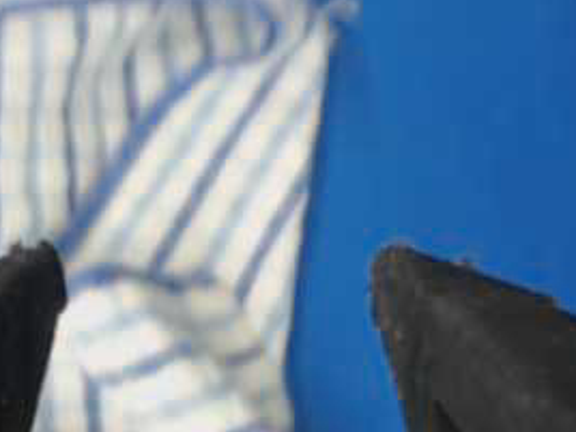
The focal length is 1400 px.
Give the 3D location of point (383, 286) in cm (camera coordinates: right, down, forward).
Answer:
(1.0, 0.8, 15.4)

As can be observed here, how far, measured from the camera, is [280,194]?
0.419 metres

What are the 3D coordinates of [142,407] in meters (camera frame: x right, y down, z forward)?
(-0.041, 0.055, 0.397)

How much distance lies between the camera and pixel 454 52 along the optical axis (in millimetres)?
456

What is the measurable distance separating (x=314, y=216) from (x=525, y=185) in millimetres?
69

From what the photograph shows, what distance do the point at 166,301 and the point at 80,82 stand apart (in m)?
0.072

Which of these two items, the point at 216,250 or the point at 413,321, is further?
the point at 216,250

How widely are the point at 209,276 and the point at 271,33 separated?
3.20 inches

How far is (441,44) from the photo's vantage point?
45.7cm

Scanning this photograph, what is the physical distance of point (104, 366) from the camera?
15.56 inches

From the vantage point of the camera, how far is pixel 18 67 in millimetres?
417

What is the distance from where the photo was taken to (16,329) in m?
0.131

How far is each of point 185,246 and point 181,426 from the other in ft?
0.172

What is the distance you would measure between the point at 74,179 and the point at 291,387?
0.293 feet

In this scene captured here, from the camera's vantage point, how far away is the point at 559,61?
1.511 feet

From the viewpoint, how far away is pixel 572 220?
444 mm

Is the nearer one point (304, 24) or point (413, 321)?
point (413, 321)

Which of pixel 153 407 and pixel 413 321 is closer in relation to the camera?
pixel 413 321

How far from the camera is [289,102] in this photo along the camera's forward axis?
0.432 metres

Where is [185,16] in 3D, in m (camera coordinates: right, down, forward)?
(-0.031, -0.061, 0.425)

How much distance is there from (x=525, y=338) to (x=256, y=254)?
0.964 feet
